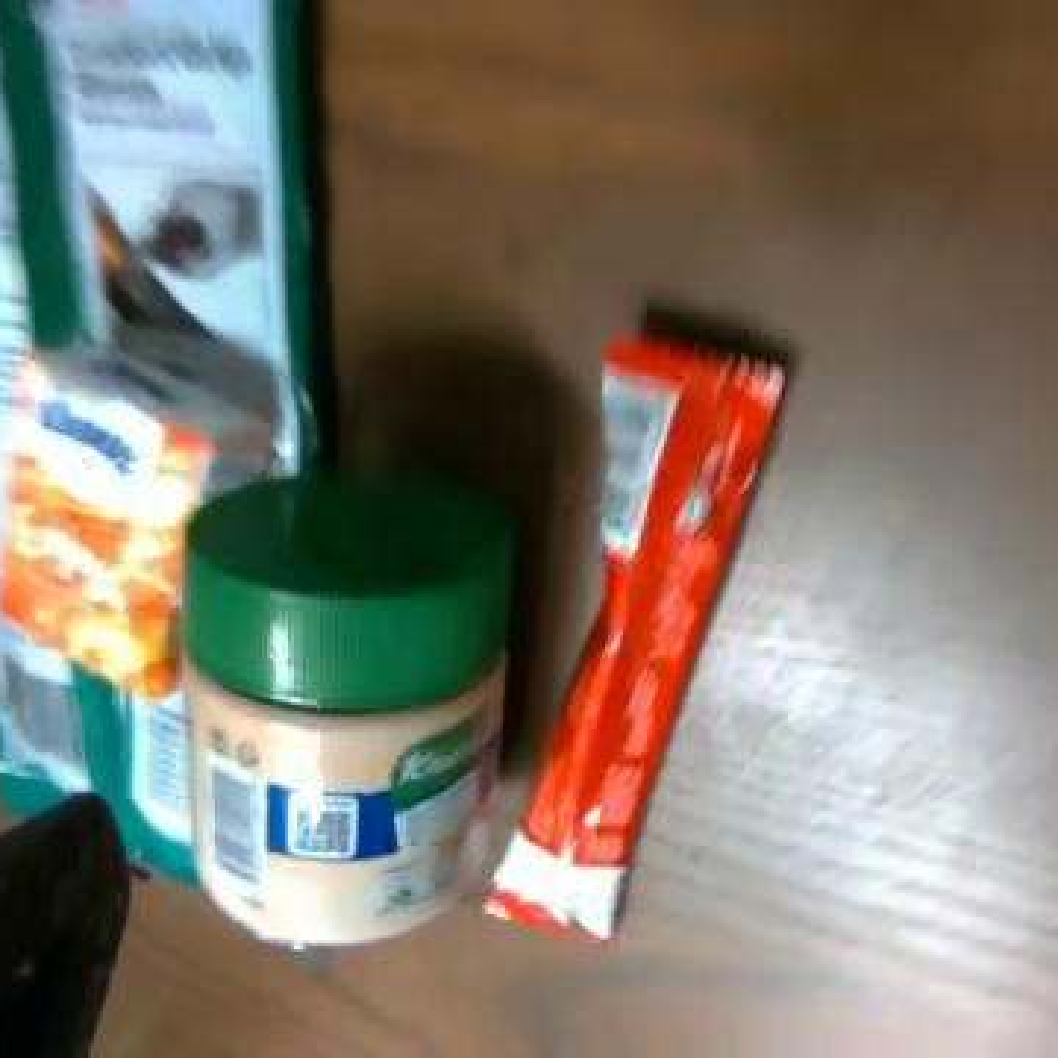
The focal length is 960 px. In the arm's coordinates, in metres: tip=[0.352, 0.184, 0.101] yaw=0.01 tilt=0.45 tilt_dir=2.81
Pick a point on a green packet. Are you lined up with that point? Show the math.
Green packet: at (142, 265)
Where the gripper would land: (819, 561)
Offset right in the image ≈ -0.158 m
Offset up in the image ≈ 0.055 m
Image right, in the arm's axes = (cos(yaw), sin(yaw)) = (cos(0.01), sin(0.01)) = (1.000, 0.010)
Image up, in the arm's axes = (-sin(yaw), cos(yaw)) = (-0.010, 1.000)
Move = offset right × image right + offset up × image up = -0.158 × (1.000, 0.010) + 0.055 × (-0.010, 1.000) = (-0.159, 0.053) m
Goal = tip + move = (0.352, 0.184) + (-0.159, 0.053) = (0.193, 0.237) m
Distance to move = √((-0.159)² + 0.053²) = 0.168 m
Lined up (within 0.02 m)? 0.168 ≥ 0.02, so no
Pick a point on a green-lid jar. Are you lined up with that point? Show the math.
Green-lid jar: at (345, 733)
Where the gripper would land: (819, 561)
Offset right in the image ≈ -0.072 m
Offset up in the image ≈ -0.026 m
Image right, in the arm's axes = (cos(yaw), sin(yaw)) = (cos(0.01), sin(0.01)) = (1.000, 0.010)
Image up, in the arm's axes = (-sin(yaw), cos(yaw)) = (-0.010, 1.000)
Move = offset right × image right + offset up × image up = -0.072 × (1.000, 0.010) + (-0.026) × (-0.010, 1.000) = (-0.072, -0.027) m
Goal = tip + move = (0.352, 0.184) + (-0.072, -0.027) = (0.280, 0.157) m
Distance to move = √((-0.072)² + (-0.027)²) = 0.077 m
Lined up (within 0.02 m)? 0.077 ≥ 0.02, so no
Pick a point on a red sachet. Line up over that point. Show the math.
Red sachet: at (645, 636)
Where the gripper would land: (819, 561)
Offset right in the image ≈ -0.031 m
Offset up in the image ≈ -0.017 m
Image right, in the arm's axes = (cos(yaw), sin(yaw)) = (cos(0.01), sin(0.01)) = (1.000, 0.010)
Image up, in the arm's axes = (-sin(yaw), cos(yaw)) = (-0.010, 1.000)
Move = offset right × image right + offset up × image up = -0.031 × (1.000, 0.010) + (-0.017) × (-0.010, 1.000) = (-0.031, -0.017) m
Goal = tip + move = (0.352, 0.184) + (-0.031, -0.017) = (0.321, 0.167) m
Distance to move = √((-0.031)² + (-0.017)²) = 0.035 m
Lined up before the move (within 0.02 m)? 0.035 ≥ 0.02, so no
